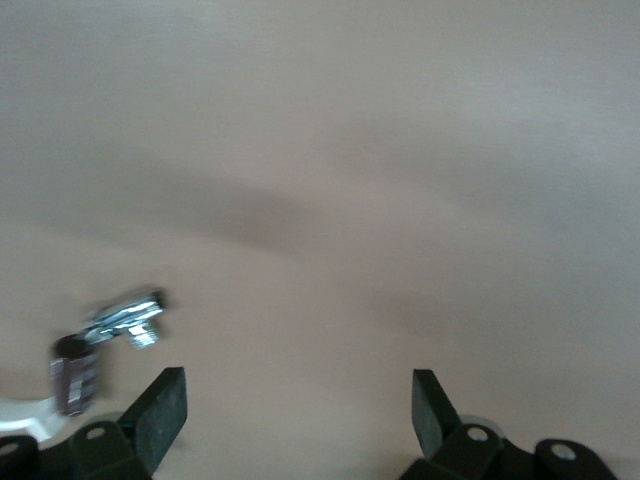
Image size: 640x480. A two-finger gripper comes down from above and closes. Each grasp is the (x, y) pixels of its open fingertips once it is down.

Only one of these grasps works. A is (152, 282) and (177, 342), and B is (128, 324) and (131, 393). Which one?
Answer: A

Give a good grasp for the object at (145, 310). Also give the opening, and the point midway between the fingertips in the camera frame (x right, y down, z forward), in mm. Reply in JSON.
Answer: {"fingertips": [[108, 293], [161, 346]], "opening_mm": 57, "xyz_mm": [-144, 59, 295]}

